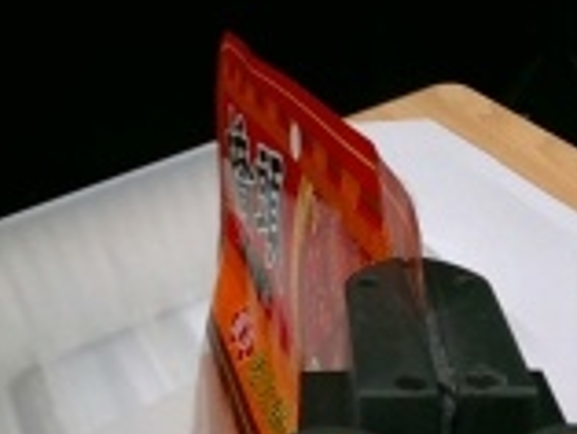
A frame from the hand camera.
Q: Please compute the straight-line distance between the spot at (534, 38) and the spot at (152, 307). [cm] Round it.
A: 132 cm
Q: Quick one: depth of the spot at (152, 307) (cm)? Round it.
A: 49 cm
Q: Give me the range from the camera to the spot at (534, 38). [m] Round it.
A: 1.61 m
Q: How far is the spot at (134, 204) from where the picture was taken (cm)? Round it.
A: 46 cm
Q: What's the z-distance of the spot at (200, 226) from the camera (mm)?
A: 485 mm
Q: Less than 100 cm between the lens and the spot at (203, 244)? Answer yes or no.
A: yes
